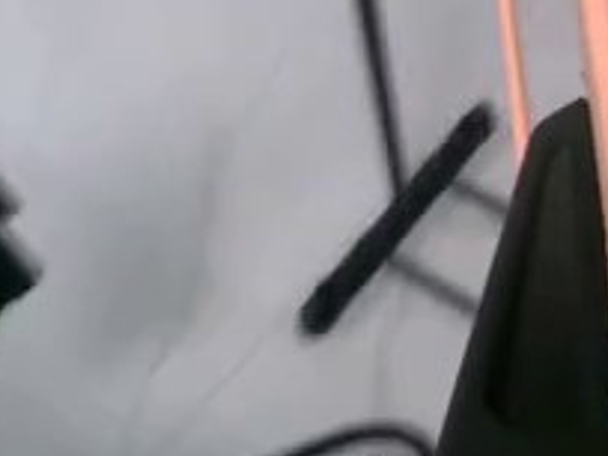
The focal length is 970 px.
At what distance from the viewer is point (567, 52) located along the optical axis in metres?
1.42

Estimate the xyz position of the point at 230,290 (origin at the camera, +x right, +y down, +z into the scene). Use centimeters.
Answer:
(-8.8, 8.0, 132.9)

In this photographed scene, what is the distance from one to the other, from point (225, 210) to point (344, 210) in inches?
6.47

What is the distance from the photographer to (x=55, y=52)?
158.5cm

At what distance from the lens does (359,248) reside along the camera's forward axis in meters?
1.28

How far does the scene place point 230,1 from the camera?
1.59m

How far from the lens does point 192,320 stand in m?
1.32

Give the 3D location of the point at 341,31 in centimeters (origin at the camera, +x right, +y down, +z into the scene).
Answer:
(6.1, -30.8, 151.5)

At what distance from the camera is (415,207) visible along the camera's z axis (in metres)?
1.31

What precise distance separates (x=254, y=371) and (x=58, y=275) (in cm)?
30.6

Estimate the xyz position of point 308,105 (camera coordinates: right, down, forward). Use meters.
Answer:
(0.012, -0.183, 1.461)

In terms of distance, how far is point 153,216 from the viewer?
1.41 metres

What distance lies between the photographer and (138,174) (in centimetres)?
144.5

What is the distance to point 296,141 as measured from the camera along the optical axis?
1433 millimetres
